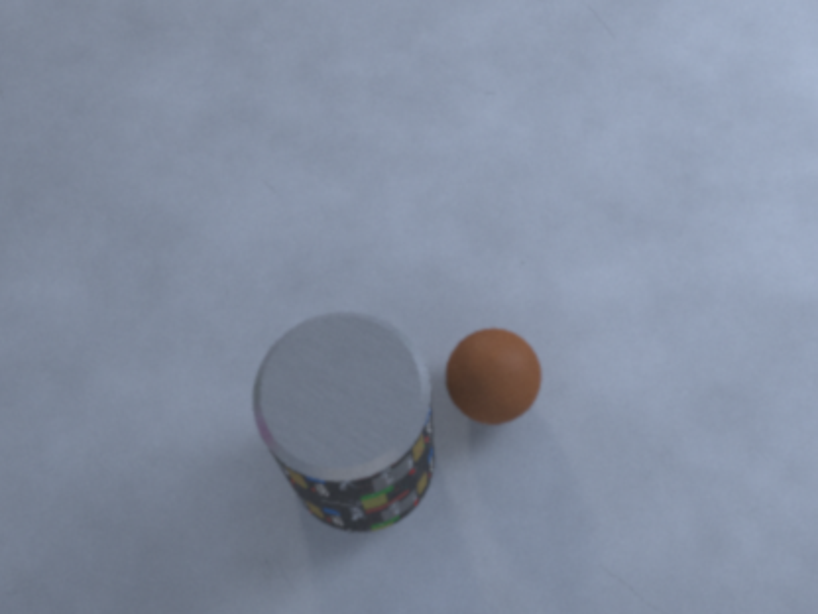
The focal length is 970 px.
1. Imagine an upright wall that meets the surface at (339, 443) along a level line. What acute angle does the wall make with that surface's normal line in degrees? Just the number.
0
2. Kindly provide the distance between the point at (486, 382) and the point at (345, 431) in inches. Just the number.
4
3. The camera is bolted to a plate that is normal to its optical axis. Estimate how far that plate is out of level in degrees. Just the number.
25
